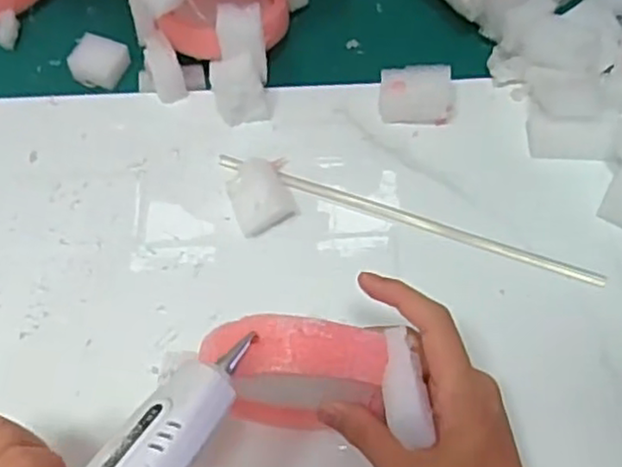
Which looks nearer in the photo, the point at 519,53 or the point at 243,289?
the point at 243,289

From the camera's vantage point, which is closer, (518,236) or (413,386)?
(413,386)

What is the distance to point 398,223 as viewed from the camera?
46.3cm

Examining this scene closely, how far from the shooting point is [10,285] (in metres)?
0.457

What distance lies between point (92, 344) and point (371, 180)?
0.684ft

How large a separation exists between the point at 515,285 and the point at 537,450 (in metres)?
0.102

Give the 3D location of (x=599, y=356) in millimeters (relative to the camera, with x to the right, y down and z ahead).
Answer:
(175, 75, 410)

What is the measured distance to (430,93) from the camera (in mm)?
491

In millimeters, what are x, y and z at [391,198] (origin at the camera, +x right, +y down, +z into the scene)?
(55, -24, 469)

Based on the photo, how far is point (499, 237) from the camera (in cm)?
45.1

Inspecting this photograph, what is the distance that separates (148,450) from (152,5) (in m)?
0.306

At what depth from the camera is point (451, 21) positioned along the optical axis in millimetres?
558

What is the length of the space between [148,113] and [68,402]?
21.8 centimetres

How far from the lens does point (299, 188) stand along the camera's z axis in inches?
18.78

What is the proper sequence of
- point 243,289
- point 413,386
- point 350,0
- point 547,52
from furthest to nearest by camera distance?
point 350,0 → point 547,52 → point 243,289 → point 413,386

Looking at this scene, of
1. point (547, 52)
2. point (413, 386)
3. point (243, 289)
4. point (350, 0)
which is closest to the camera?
point (413, 386)

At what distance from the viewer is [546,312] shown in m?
0.425

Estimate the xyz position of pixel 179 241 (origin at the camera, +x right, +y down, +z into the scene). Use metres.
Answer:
(-0.087, 0.005, 0.464)

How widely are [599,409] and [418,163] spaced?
0.647ft

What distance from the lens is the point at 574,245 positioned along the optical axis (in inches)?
17.51

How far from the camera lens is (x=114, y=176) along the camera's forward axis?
1.621 ft

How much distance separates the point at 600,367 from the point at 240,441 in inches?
8.59

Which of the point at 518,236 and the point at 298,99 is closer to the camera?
the point at 518,236
